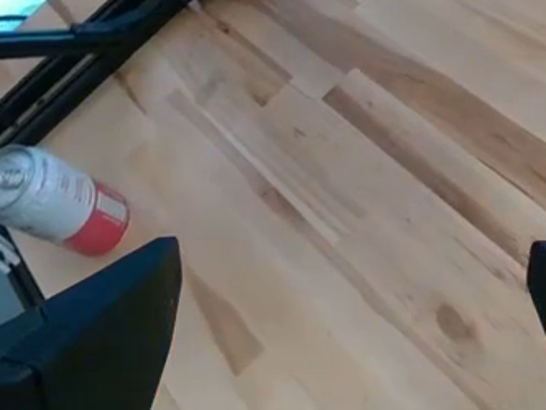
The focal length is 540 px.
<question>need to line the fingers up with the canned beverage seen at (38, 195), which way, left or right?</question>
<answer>Left, that's it.</answer>
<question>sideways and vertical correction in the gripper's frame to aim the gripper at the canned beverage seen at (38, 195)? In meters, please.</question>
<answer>It's 0.224 meters to the left and 0.105 meters down.</answer>
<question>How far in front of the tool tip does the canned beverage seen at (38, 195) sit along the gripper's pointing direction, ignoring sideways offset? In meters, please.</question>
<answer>Roughly 0.274 meters.</answer>
